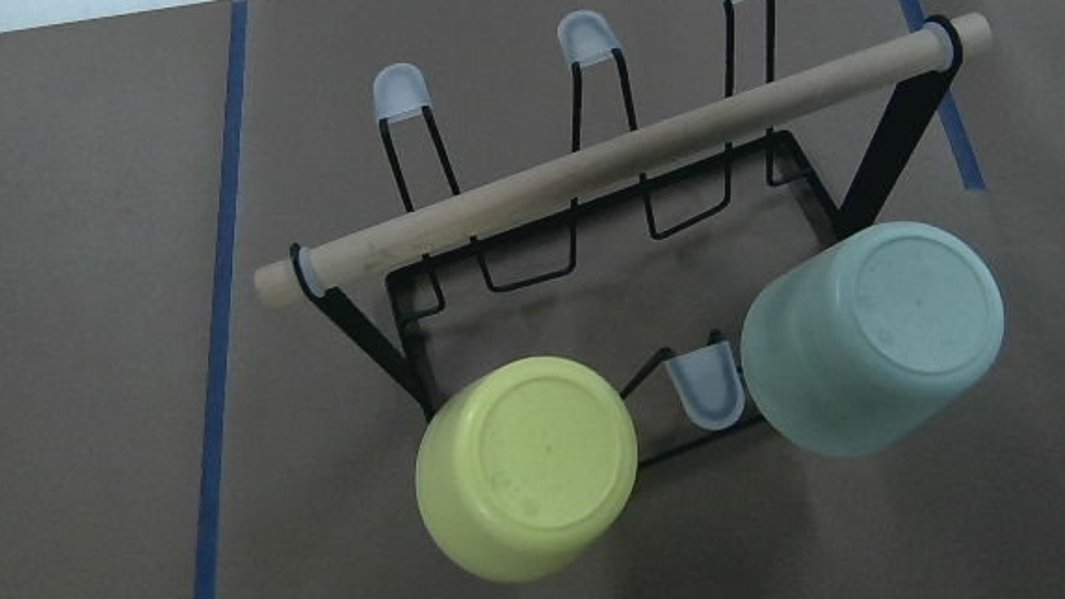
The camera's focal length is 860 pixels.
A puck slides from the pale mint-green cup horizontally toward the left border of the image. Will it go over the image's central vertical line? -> yes
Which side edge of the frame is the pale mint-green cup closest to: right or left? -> right
